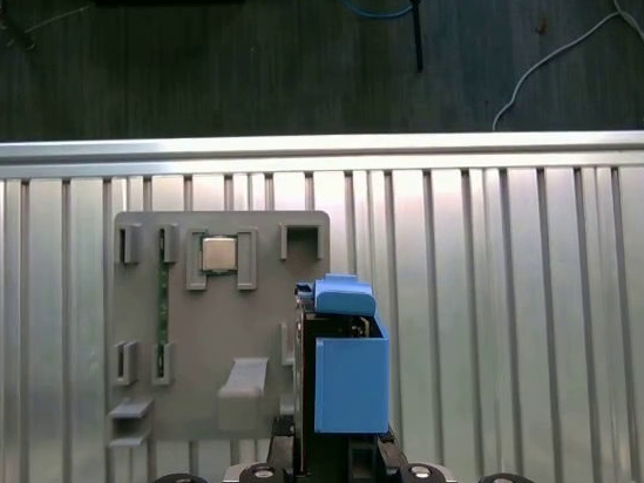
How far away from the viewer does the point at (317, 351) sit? It's roughly 4.7 in from the lens.
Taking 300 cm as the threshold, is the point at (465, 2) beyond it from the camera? no
